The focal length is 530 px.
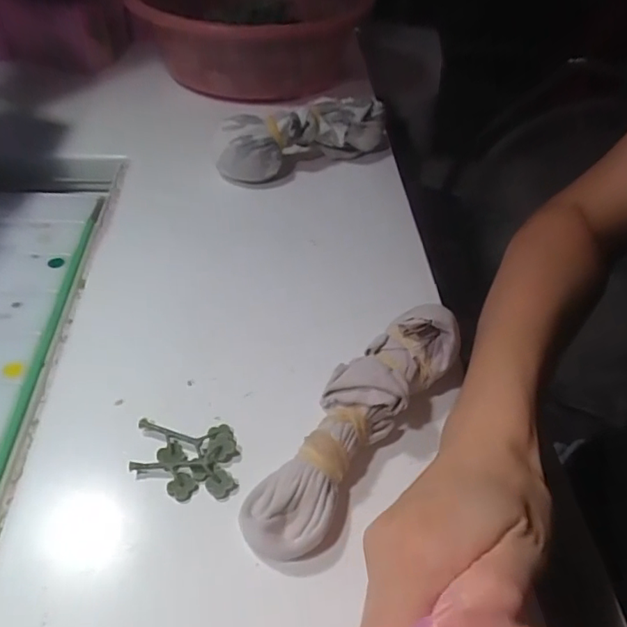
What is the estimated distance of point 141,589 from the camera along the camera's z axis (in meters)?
0.69

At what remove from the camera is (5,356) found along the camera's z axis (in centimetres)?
32.0

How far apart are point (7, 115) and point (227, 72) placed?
0.23m

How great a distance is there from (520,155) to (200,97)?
26.02 inches

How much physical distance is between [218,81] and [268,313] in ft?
0.85

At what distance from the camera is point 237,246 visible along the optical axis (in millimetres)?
543

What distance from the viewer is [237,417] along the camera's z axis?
0.72 m

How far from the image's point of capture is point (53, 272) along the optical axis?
37.4 cm

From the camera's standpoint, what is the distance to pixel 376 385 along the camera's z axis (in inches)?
11.10

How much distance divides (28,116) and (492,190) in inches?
31.39

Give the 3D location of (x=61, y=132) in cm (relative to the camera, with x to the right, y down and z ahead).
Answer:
(-24.9, -17.9, 52.3)

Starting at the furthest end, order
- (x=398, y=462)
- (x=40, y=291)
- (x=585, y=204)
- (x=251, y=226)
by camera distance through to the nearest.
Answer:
(x=251, y=226), (x=40, y=291), (x=585, y=204), (x=398, y=462)

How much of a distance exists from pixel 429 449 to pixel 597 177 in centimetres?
19.8

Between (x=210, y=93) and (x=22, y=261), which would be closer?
(x=22, y=261)

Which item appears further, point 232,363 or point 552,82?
point 552,82

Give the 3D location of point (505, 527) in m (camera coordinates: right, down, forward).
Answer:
(0.068, 0.076, 0.188)

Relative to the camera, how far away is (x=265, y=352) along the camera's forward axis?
678mm

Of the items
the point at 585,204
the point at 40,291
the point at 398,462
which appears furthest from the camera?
the point at 40,291

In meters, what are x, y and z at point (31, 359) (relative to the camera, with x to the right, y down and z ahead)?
(-0.172, 0.028, 0.323)

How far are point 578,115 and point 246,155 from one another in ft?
2.55

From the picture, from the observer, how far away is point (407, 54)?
75.8cm

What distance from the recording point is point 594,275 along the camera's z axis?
312 mm

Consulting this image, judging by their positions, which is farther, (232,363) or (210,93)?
(232,363)
